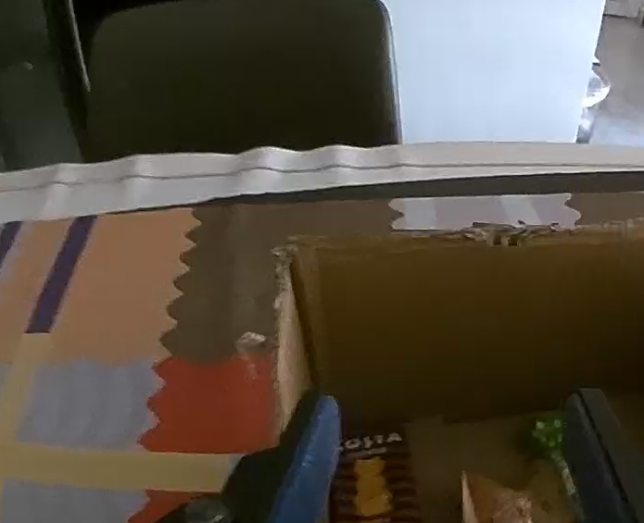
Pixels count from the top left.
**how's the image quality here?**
Somewhat soft, with a dim box interior and bright background.

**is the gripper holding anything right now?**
No, nothing is visible between the gripper's jaws that it is clearly holding.

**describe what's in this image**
A wrist-camera view of gripper jaws over an open box with a few packets inside, on a colorful patchwork-patterned tablecloth with a dark chair behind it.

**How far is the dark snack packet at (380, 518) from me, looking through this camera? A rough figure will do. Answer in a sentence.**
I'd say 249 mm.

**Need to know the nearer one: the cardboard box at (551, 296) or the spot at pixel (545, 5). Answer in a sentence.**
That would be the cardboard box at (551, 296).

